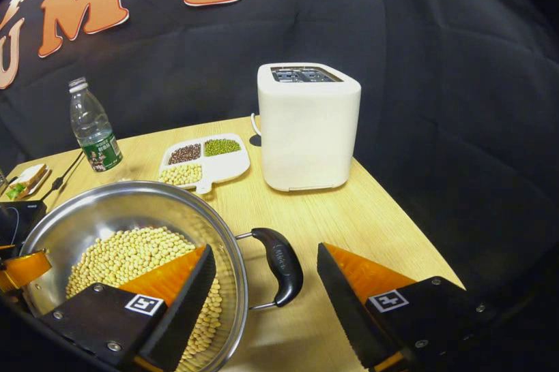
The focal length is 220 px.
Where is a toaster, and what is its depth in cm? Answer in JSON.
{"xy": [310, 125], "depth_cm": 23.1}
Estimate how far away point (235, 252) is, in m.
0.137
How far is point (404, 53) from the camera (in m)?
0.490
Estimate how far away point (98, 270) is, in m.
0.163
